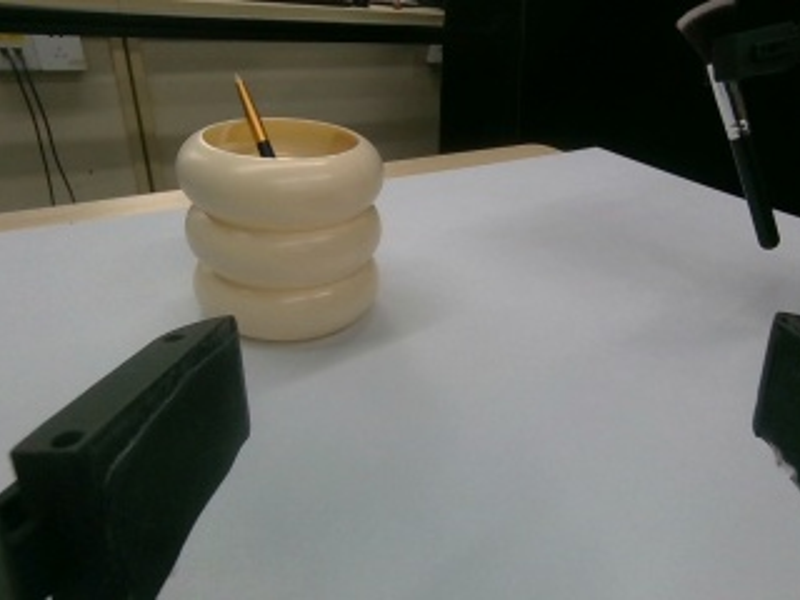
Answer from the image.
Input: Teleop here, how wide is the cream ribbed holder so I can set the jaws? Give it in centimeters. Return JSON.
Output: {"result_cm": 9.6}
Input: Distance from the makeup brush at (701, 28) to the cream ribbed holder at (281, 228)? Give it in centimeters. Return JSON.
Output: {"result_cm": 25.5}
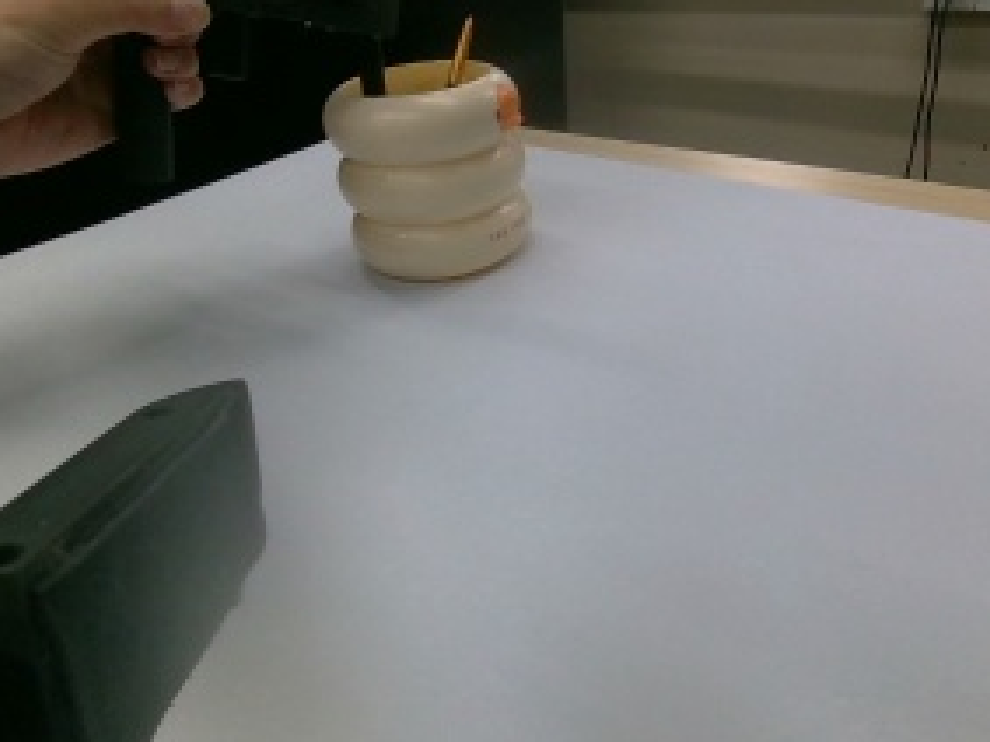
Input: Distance from the slim gold stick at (463, 40) to the cream ribbed holder at (428, 141)? Give it in centimeters. Return JSON.
Output: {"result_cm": 8.9}
